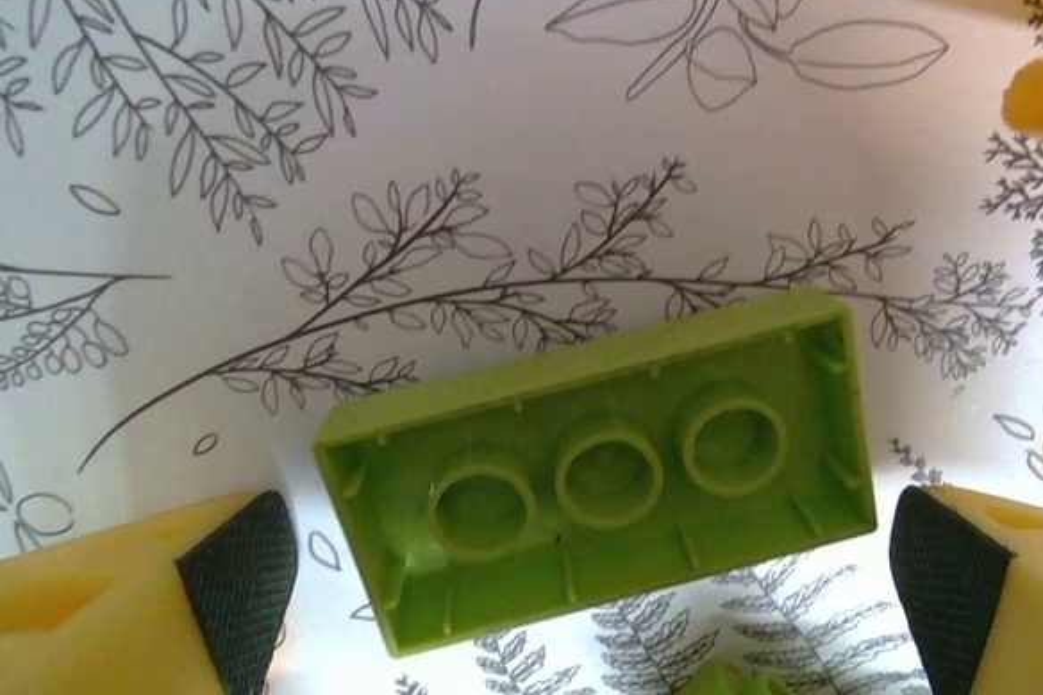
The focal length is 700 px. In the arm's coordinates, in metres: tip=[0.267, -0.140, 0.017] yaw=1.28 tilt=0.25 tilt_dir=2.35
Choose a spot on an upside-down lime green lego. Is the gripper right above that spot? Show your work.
Upside-down lime green lego: at (599, 490)
Where the gripper would land: (590, 521)
Gap right in the image ≈ 0.001 m
Gap up in the image ≈ 0.006 m
Image right, in the arm's axes = (cos(yaw), sin(yaw)) = (cos(1.28), sin(1.28)) = (0.287, 0.958)
Image up, in the arm's axes = (-sin(yaw), cos(yaw)) = (-0.958, 0.287)
Move = gap right × image right + gap up × image up = 0.001 × (0.287, 0.958) + 0.006 × (-0.958, 0.287) = (-0.005, 0.003) m
Target = tip + move = (0.267, -0.140) + (-0.005, 0.003) = (0.262, -0.137) m
Length of the move = √((-0.005)² + 0.003²) = 0.006 m
Lined up (within 0.02 m)? 0.006 < 0.02, so yes
